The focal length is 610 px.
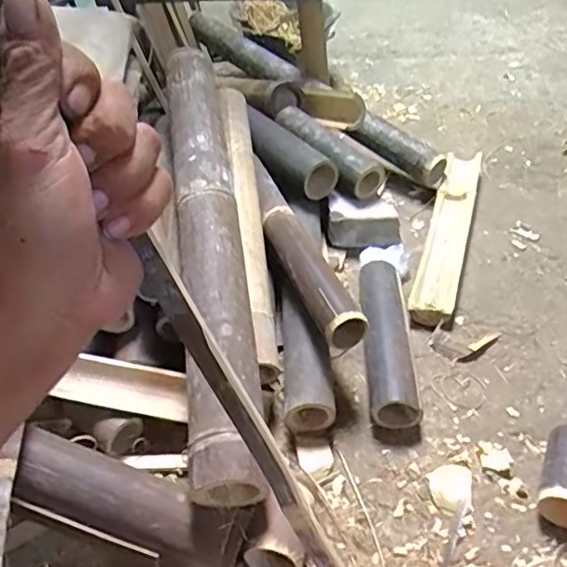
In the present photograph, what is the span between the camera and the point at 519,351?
874mm

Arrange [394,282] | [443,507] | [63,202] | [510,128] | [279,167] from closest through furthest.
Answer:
[63,202], [443,507], [394,282], [279,167], [510,128]

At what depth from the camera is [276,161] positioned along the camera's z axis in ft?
3.640

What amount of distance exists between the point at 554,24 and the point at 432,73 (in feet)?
1.430

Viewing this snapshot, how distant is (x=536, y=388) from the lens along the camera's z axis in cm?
82.4

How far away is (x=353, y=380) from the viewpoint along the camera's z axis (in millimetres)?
850

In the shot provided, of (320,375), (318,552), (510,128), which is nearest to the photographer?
(318,552)

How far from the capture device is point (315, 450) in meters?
0.772

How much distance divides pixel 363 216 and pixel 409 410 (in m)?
0.369

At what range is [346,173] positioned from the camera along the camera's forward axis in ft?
3.310

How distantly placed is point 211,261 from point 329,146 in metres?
0.405

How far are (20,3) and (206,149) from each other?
25.94 inches

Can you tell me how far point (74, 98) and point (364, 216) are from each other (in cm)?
79.1

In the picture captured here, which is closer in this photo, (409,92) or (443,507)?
(443,507)

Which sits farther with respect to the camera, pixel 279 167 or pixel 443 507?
pixel 279 167

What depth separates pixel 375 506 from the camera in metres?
0.710

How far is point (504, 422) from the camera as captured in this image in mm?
784

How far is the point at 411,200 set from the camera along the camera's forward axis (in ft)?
3.739

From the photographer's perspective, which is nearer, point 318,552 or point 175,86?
point 318,552

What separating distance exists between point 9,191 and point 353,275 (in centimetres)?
81.6

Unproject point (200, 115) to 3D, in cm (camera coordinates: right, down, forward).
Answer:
(-12.6, -25.4, 92.1)

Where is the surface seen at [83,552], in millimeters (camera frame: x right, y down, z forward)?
(-221, 297, 670)

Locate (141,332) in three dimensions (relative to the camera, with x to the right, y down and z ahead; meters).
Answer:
(-0.192, 0.066, 0.819)
